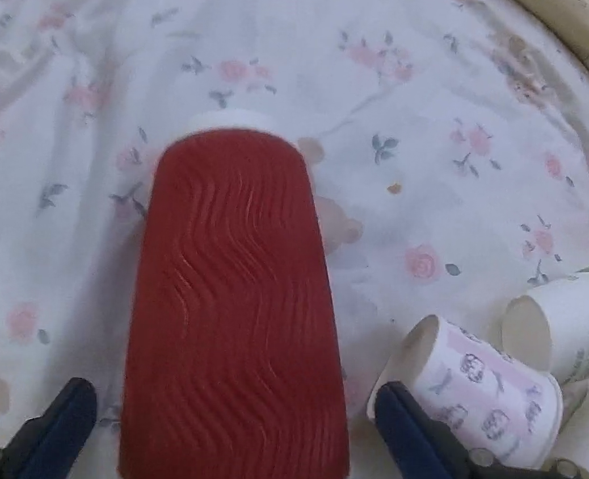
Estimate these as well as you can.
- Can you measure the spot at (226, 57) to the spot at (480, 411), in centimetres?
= 21.3
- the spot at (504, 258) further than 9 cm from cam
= Yes.
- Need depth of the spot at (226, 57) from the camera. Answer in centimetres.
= 18.4
